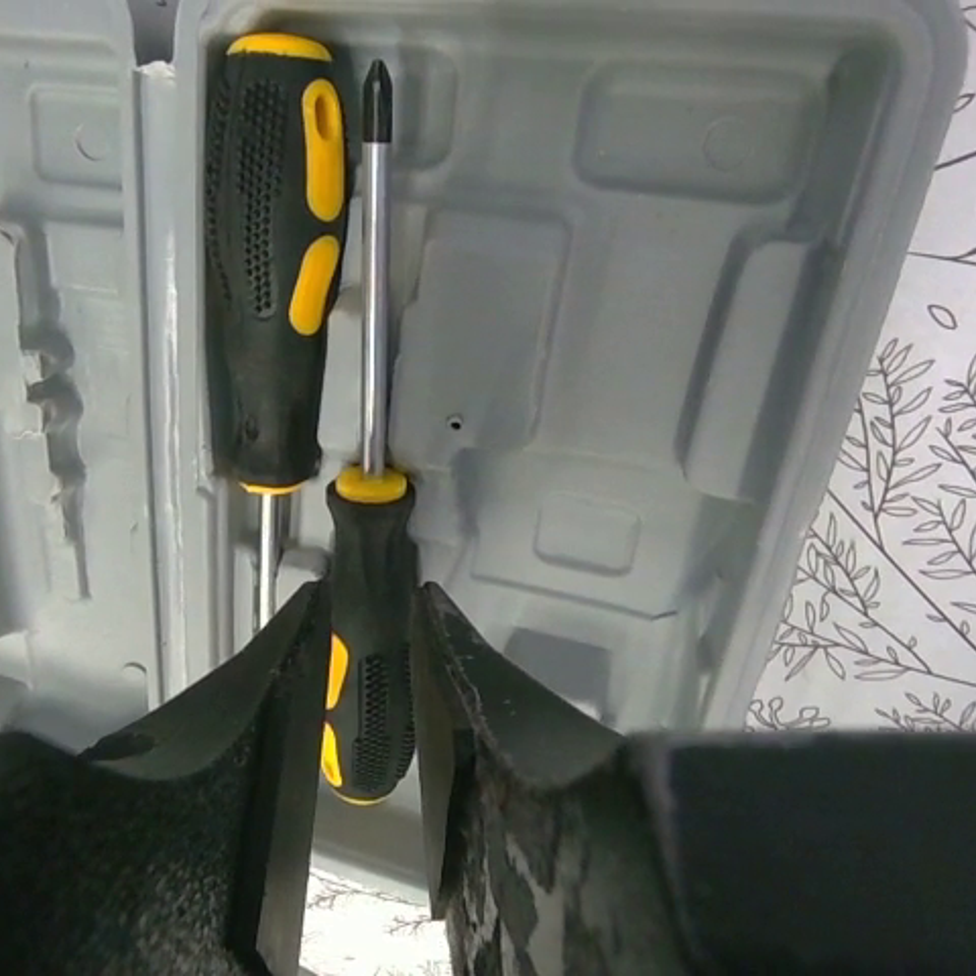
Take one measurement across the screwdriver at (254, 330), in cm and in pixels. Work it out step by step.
Real span: about 2.4 cm
Edge pixels: (206, 330), (324, 330)
Span in the image = 324 - 206 = 118 px
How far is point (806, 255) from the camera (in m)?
0.127
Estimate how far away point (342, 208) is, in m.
0.142
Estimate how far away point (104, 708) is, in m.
0.232
